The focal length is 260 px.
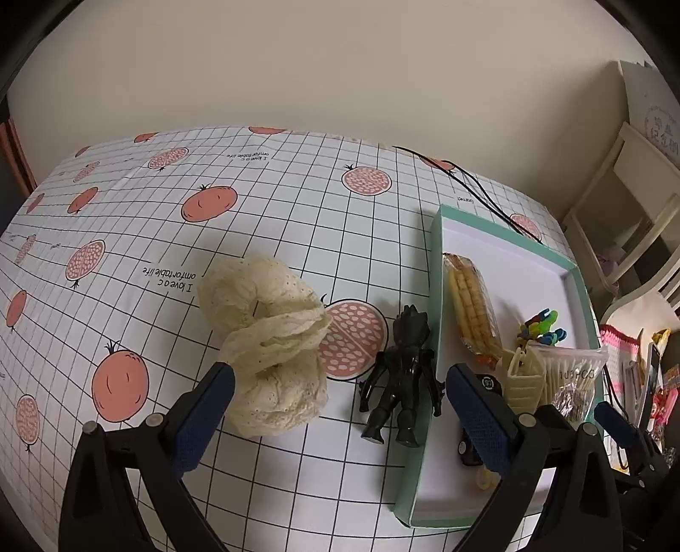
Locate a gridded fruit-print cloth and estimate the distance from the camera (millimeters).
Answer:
(213, 204), 262 millimeters

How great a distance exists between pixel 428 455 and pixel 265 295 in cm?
16.0

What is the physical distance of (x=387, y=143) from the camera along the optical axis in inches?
16.04

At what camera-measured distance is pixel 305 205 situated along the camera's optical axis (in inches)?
10.80

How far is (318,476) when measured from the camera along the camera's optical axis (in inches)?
5.60

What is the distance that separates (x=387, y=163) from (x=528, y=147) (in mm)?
293

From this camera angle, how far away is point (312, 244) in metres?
0.245

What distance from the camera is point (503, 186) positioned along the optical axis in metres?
0.373

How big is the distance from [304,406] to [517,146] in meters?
0.523

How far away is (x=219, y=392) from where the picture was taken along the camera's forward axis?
0.091 meters

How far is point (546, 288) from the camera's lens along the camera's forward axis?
0.831 ft

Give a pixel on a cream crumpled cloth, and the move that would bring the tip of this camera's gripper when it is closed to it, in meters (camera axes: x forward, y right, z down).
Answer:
(266,340), offset (0.007, -0.039, -0.008)

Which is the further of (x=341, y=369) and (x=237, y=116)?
(x=237, y=116)

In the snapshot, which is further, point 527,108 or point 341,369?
point 527,108

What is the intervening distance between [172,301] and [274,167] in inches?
8.49

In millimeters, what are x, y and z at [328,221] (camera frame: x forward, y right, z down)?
(264, -10, -73)

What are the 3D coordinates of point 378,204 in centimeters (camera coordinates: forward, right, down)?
(29.1, 4.7, -10.3)

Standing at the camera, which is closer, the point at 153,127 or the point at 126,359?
the point at 126,359

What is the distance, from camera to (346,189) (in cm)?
29.8
